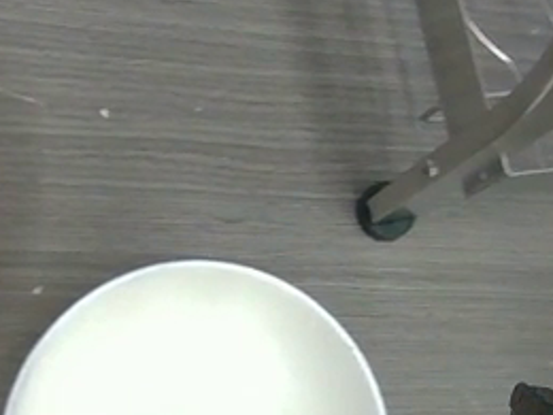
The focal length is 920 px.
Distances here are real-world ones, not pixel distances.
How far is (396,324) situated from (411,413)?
0.116 feet

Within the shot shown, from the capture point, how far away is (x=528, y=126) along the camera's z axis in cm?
26.6

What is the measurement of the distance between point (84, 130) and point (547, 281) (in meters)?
0.20

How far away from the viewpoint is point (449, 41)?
0.32 meters

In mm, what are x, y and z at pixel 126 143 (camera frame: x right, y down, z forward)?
(-57, -24, 352)

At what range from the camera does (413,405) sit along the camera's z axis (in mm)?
356

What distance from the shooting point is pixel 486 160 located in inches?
11.44

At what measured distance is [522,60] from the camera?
41.1cm

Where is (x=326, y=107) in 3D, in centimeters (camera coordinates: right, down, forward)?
(2.0, -4.0, 37.9)

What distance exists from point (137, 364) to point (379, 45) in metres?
0.17

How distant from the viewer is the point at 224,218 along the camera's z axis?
1.163 feet

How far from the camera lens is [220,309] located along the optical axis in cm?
29.3

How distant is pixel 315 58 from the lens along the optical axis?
0.38 metres

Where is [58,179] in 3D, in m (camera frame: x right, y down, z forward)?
(-0.081, -0.010, 0.341)

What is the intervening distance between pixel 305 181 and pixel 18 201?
0.364ft

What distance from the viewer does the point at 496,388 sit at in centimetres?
36.8
